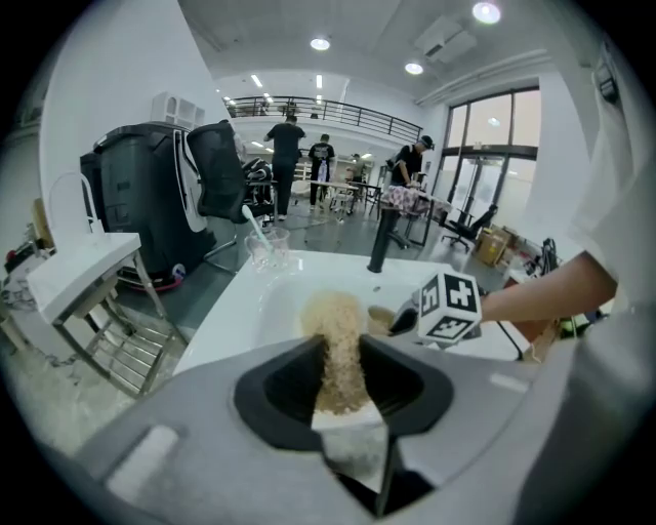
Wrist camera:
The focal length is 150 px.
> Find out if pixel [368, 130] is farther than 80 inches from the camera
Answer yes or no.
yes
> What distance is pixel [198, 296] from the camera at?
Its depth is about 771 millimeters.
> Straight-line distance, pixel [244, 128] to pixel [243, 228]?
Best guess: 5052 millimeters.
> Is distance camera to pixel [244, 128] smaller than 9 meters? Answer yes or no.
yes
